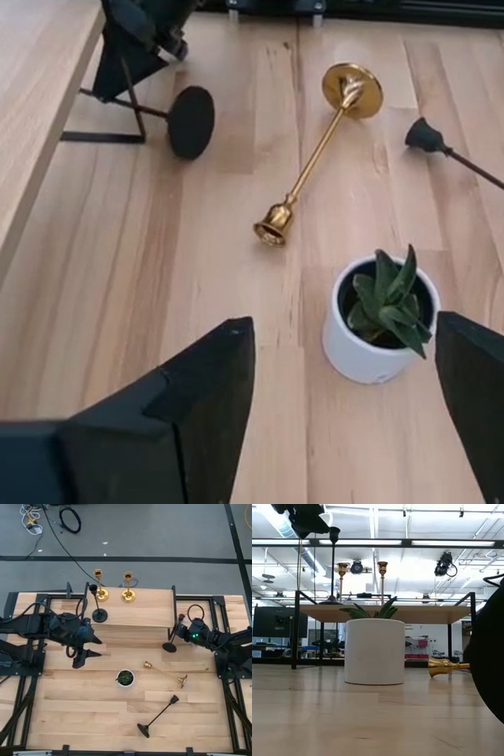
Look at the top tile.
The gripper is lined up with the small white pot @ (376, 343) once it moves 4 centimetres right and 11 centimetres down.
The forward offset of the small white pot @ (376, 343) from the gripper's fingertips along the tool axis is 17 centimetres.
